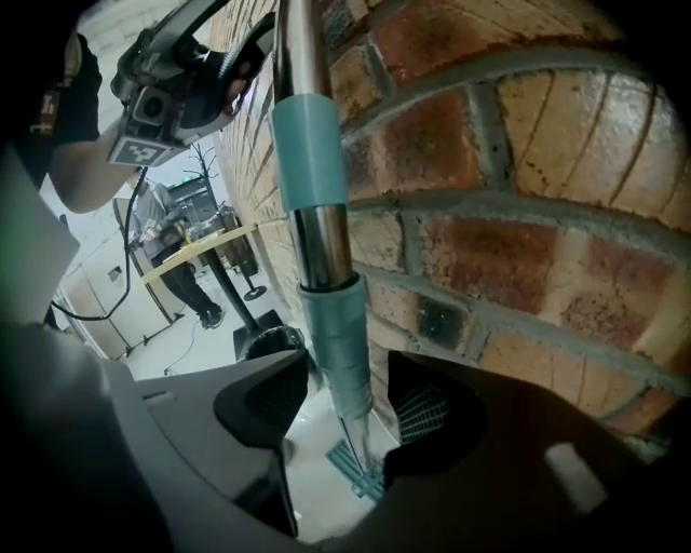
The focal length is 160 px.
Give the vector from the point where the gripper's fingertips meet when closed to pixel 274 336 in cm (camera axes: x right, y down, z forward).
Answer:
(-34.0, 25.1, 61.0)

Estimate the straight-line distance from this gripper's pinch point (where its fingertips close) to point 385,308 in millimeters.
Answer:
75

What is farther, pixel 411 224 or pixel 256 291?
pixel 256 291

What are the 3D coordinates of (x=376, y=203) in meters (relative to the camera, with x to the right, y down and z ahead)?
(0.021, -0.050, 0.111)

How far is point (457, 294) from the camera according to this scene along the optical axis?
91mm

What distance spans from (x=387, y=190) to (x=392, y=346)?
6.76 inches

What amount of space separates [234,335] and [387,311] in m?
1.45

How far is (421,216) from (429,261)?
3.0cm

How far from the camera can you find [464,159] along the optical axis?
0.06 meters

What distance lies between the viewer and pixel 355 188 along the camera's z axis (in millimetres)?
118

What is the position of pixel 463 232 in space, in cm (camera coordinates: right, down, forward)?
(6.1, -2.1, 7.3)

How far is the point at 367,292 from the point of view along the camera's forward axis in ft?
0.58

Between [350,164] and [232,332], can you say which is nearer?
[350,164]

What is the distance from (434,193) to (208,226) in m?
3.31

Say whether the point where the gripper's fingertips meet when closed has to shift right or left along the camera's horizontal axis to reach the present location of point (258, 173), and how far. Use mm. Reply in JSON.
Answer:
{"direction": "left", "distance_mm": 207}

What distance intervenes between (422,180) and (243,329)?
1.51 m

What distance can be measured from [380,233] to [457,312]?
0.08 m

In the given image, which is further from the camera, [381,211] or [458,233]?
[381,211]

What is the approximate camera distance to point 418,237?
9.8 centimetres

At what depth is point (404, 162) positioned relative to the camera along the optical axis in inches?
3.11

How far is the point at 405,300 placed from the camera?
0.14 m

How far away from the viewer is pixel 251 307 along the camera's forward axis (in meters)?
1.57

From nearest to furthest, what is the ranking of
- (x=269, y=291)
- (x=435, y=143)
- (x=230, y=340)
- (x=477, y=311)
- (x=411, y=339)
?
(x=435, y=143), (x=477, y=311), (x=411, y=339), (x=230, y=340), (x=269, y=291)

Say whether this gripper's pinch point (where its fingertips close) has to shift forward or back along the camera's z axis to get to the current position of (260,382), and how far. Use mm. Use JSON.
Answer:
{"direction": "back", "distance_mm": 53}

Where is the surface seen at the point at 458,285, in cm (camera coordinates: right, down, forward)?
(6.8, 0.8, 8.8)

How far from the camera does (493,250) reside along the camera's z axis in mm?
63

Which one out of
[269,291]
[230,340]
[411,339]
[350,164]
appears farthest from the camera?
[269,291]
